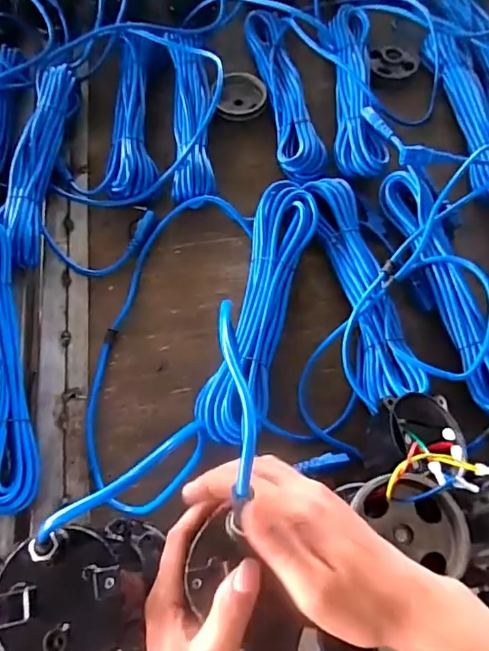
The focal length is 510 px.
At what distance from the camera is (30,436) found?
1.927 feet

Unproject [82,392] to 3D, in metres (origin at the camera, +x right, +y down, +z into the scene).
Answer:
(-0.202, 0.084, 0.638)

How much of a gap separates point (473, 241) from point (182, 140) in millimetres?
449

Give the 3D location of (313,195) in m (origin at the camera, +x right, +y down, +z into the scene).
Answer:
(0.094, -0.178, 0.702)

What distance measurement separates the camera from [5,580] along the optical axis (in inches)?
13.31

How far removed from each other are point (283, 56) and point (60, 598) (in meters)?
0.82

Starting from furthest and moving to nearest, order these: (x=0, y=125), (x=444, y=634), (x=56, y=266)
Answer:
(x=0, y=125) → (x=56, y=266) → (x=444, y=634)

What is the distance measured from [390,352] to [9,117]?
27.43 inches

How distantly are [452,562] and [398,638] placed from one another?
0.13 m

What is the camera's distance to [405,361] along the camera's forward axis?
61.0cm

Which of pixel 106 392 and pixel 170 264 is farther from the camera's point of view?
pixel 170 264

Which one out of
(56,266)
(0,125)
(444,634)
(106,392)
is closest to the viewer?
(444,634)

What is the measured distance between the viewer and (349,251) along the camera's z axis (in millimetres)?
680

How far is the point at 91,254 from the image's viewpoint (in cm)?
72.4

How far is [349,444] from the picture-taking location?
612 mm

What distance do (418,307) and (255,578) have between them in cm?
46.3

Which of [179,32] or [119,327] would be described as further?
[179,32]

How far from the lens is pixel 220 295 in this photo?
69.8 cm

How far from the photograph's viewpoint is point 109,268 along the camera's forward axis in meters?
0.71

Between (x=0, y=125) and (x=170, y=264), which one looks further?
(x=0, y=125)

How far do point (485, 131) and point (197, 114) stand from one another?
0.44 m

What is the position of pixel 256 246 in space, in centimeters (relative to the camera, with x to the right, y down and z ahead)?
(1.6, -10.5, 67.6)

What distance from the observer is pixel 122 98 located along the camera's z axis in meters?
0.80
